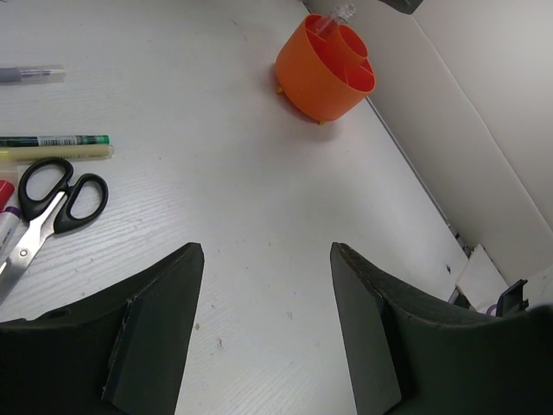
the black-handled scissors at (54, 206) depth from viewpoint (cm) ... 27.5
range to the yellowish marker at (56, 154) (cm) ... 29.0
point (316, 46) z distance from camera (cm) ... 50.5
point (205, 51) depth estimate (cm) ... 47.5
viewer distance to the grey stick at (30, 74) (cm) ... 30.7
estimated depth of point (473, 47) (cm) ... 63.1
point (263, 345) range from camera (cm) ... 33.5
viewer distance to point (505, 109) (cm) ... 63.2
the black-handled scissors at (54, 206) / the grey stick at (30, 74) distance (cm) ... 13.3
